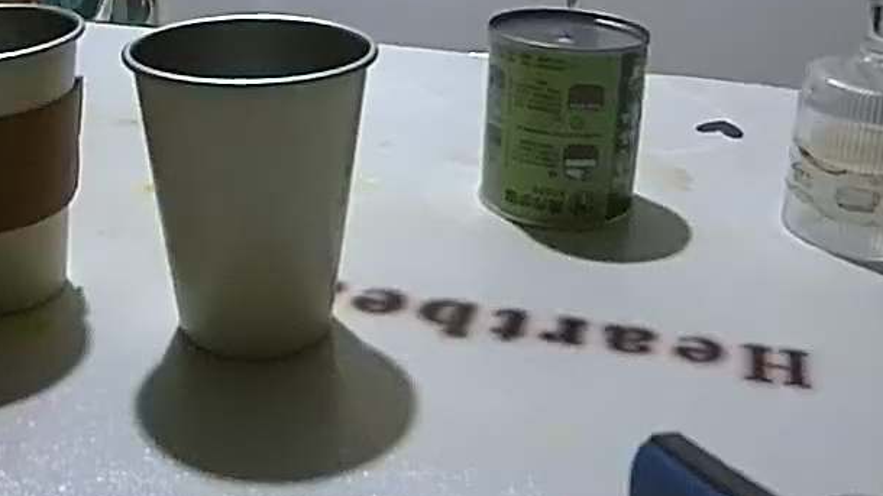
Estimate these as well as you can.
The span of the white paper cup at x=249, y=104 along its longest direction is 119 mm.
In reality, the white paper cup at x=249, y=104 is 64 mm wide.
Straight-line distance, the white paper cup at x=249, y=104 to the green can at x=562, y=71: 172 mm.
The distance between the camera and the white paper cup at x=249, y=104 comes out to 318 mm.
